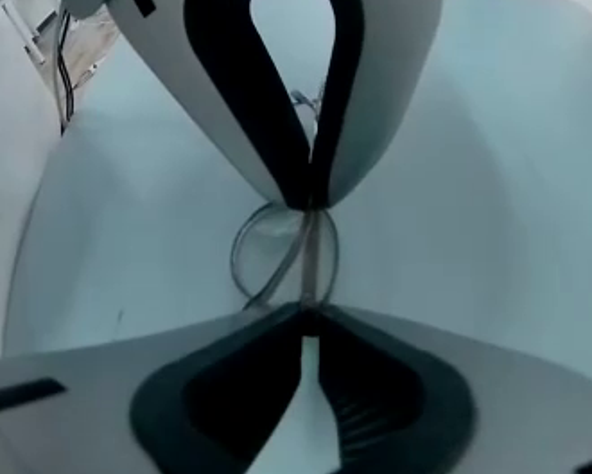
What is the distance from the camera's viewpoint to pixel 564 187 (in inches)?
5.33

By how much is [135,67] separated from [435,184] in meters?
0.29

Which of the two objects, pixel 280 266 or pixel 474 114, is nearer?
pixel 280 266

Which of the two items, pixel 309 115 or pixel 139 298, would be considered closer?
pixel 139 298

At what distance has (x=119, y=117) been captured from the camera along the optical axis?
190 mm

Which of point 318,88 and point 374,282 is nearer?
point 374,282

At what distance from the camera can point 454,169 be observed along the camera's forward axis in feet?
0.49

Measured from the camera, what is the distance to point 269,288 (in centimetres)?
13.2

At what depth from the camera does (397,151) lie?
15.7cm

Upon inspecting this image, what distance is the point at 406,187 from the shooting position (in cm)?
14.9

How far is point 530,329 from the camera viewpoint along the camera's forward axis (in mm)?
115

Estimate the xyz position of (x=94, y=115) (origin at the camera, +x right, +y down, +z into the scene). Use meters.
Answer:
(-0.181, -0.097, 0.194)

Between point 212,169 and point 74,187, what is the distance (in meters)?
0.11

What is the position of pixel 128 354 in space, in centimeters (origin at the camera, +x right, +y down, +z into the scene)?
(-8.5, 6.3, 12.8)

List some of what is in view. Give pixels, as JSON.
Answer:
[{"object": "thin wire glasses", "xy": [280, 252]}]

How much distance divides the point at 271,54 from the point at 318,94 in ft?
0.23

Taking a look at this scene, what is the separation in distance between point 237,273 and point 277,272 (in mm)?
22

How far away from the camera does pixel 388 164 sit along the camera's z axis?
155mm
